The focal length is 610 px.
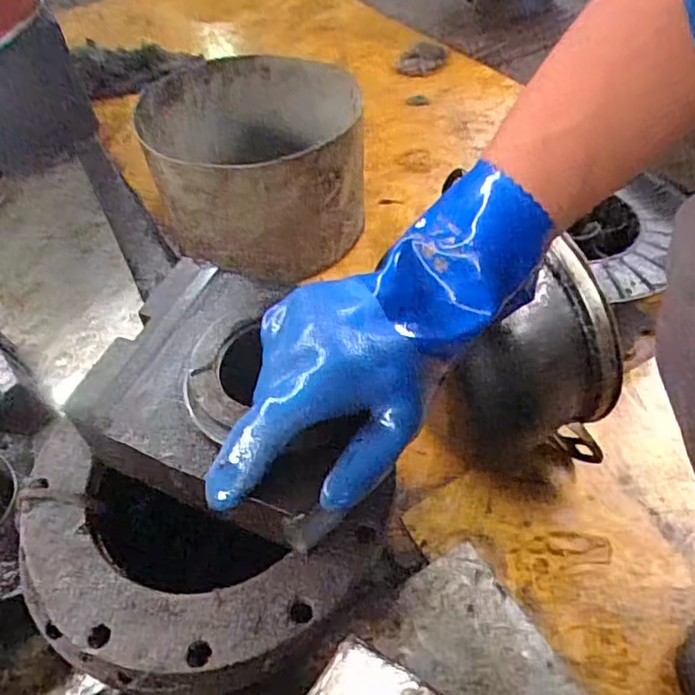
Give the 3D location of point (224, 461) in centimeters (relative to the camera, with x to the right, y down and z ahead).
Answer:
(-6.7, 6.2, 33.1)

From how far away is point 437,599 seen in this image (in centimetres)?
52.8

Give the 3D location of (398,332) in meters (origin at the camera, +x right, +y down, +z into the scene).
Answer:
(0.029, -0.008, 0.339)

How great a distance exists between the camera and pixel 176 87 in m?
0.82

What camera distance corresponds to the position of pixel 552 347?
0.47 meters

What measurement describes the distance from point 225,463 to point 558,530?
36.0cm

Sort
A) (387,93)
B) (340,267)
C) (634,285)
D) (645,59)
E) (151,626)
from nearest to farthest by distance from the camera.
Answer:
(645,59)
(151,626)
(634,285)
(340,267)
(387,93)

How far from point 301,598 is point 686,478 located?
0.41 m

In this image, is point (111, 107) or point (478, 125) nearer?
point (478, 125)

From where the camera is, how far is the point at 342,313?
344 millimetres

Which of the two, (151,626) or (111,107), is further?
(111,107)

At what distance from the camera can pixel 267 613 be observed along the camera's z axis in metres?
0.36

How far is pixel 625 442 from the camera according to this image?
601 millimetres

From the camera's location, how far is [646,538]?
54.6 cm

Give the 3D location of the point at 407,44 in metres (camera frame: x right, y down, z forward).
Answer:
(0.127, -0.645, 1.294)

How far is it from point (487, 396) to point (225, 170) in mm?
389

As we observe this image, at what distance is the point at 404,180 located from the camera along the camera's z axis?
0.96m

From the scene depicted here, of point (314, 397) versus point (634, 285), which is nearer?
point (314, 397)

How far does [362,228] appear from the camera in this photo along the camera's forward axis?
2.771ft

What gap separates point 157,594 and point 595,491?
0.41 m

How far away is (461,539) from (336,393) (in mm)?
297

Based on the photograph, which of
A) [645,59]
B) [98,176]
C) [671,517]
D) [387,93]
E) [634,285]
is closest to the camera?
[645,59]

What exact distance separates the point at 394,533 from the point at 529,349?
8.87 inches
